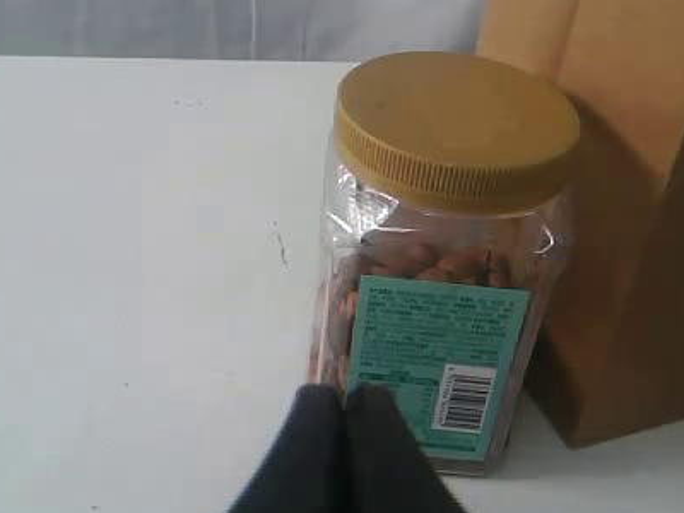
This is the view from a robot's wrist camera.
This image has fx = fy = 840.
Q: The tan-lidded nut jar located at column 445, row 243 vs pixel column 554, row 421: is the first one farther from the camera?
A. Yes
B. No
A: B.
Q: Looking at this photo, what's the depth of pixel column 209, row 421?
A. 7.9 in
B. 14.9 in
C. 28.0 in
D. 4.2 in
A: B.
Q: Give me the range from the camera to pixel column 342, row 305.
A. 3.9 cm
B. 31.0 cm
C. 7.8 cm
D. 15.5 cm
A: B.
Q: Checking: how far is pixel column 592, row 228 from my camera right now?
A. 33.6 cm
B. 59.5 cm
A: A.
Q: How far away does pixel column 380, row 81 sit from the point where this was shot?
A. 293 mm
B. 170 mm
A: A.
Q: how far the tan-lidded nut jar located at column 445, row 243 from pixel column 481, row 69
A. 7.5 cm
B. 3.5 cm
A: A.
